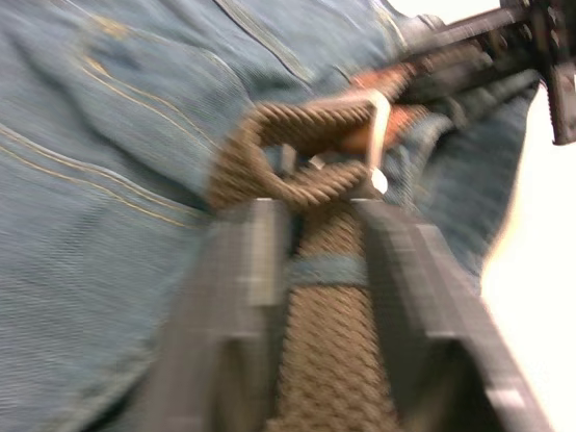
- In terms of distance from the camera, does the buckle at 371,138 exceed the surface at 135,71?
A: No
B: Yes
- A
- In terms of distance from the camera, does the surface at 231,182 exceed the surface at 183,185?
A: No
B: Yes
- A
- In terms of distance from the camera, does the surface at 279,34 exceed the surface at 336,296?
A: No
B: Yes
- B
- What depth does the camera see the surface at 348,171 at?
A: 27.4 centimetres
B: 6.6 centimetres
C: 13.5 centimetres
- C
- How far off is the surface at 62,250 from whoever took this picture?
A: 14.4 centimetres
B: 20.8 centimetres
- A
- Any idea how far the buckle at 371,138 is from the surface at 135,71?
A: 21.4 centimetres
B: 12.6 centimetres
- B
